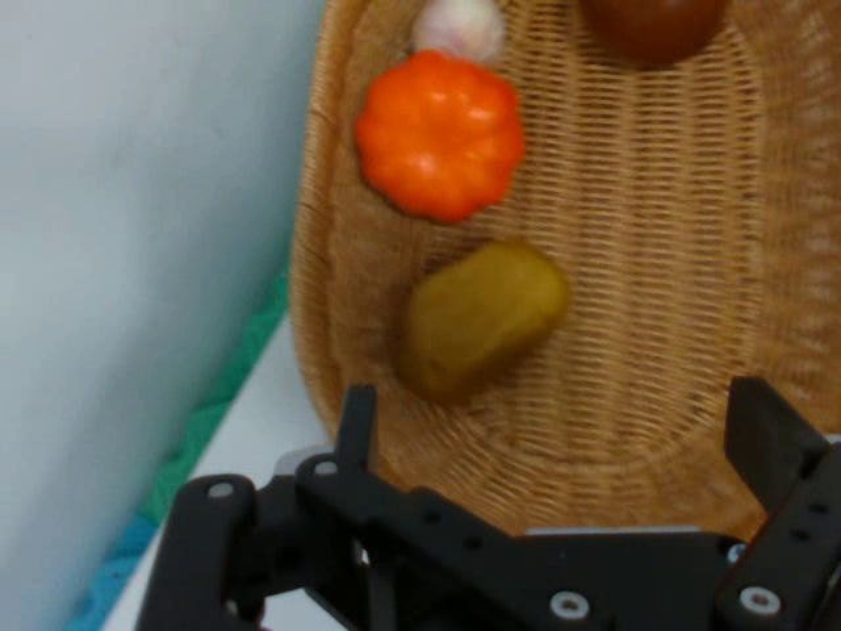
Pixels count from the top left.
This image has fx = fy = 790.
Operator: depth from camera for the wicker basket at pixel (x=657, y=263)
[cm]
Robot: Around 40.8 centimetres.
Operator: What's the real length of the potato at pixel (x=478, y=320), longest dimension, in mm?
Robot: Around 92 millimetres.
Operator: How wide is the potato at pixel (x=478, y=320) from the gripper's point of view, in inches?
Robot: Around 2.4 inches.
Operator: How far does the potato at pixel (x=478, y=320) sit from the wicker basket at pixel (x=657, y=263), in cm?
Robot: Around 10.4 centimetres.
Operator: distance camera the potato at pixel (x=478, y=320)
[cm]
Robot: Around 37.3 centimetres.
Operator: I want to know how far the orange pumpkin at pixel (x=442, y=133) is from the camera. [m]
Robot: Around 0.380 metres.
